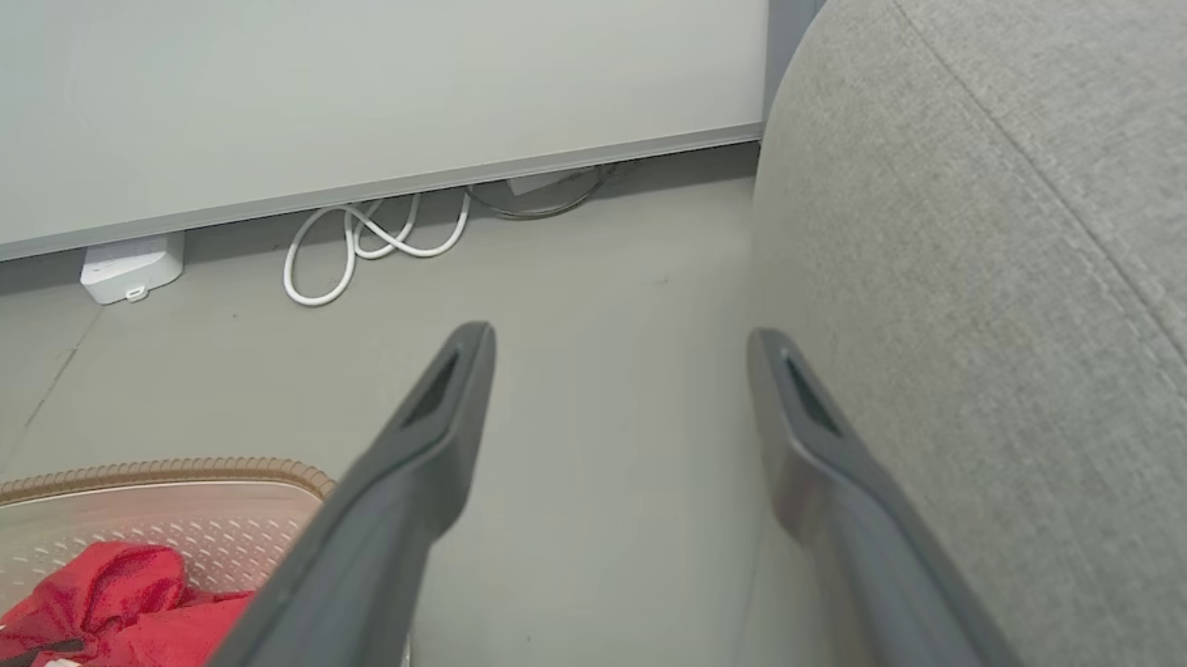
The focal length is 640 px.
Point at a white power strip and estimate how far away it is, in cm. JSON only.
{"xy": [131, 268], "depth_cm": 66.3}
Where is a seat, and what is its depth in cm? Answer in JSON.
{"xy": [1103, 239], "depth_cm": 14.2}
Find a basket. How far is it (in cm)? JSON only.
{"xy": [121, 480], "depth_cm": 33.9}
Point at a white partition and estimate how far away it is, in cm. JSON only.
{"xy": [317, 16], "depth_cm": 51.1}
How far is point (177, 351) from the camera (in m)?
0.616
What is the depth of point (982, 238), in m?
0.169
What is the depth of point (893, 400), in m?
0.195
